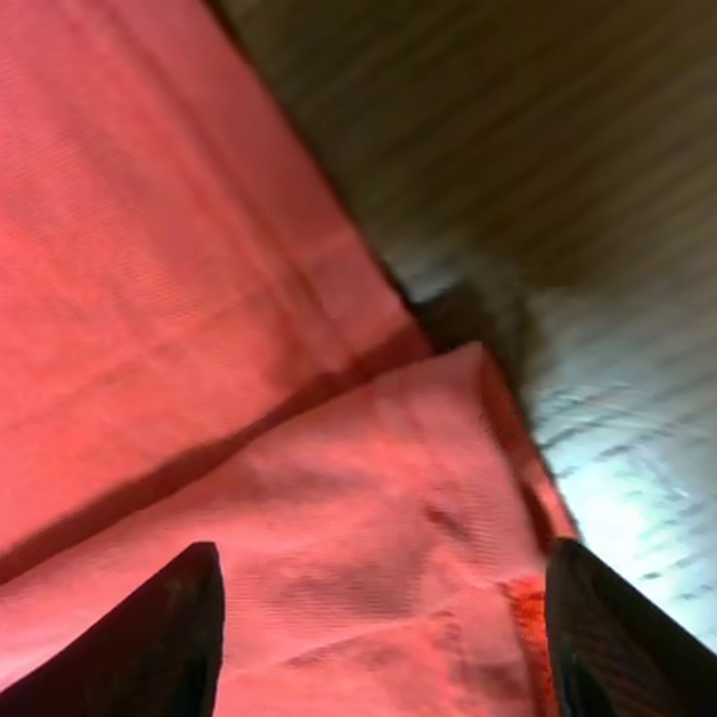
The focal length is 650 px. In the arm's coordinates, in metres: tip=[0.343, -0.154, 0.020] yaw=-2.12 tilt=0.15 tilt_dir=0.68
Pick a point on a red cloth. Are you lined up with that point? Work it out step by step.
Red cloth: pixel (70, 289)
Going straight down, the gripper lands at: (402, 482)
Offset right in the picture ≈ -0.064 m
Offset up in the picture ≈ 0.034 m
Picture right, in the arm's axes = (cos(yaw), sin(yaw)) = (cos(-2.12), sin(-2.12)) = (-0.522, -0.853)
Picture up, in the arm's axes = (-sin(yaw), cos(yaw)) = (0.853, -0.522)
Move = offset right * picture right + offset up * picture up = -0.064 * (-0.522, -0.853) + 0.034 * (0.853, -0.522) = (0.062, 0.037) m
Target = tip + move = (0.343, -0.154) + (0.062, 0.037) = (0.405, -0.117) m
Length of the move = sqrt(0.062^2 + 0.037^2) = 0.072 m
Lined up (within 0.02 m)? 0.072 >= 0.02, so no
